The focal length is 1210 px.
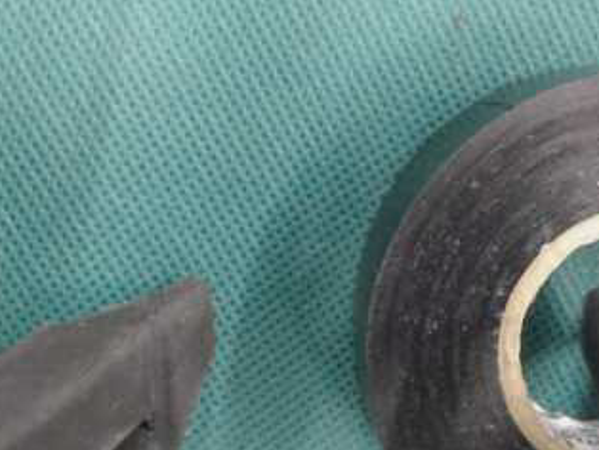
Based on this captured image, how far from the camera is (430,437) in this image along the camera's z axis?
0.155 meters

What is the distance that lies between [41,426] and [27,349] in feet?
0.074

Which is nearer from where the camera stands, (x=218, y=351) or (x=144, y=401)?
(x=144, y=401)

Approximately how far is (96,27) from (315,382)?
0.184 ft

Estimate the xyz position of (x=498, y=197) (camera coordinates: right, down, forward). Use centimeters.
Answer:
(2.5, -0.3, 15.0)

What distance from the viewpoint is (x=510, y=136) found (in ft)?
0.488

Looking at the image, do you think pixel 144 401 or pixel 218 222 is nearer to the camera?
pixel 144 401

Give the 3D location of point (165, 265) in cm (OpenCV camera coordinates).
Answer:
(-1.8, 0.6, 16.4)

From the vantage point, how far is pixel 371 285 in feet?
0.511

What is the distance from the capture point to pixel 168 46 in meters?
0.160

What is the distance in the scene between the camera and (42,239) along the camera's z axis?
16.3 cm

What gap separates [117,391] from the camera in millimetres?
130

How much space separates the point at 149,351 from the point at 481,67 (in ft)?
0.195

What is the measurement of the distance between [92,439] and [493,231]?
57 millimetres

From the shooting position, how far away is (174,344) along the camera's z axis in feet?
0.491

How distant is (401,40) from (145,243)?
43 millimetres

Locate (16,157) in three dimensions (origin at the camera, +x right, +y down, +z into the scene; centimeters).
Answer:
(-3.7, -0.9, 16.1)

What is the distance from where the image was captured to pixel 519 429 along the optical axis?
0.155 m

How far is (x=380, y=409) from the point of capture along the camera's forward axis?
0.154 meters

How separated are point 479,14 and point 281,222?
1.51 inches

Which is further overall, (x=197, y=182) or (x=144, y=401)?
(x=197, y=182)
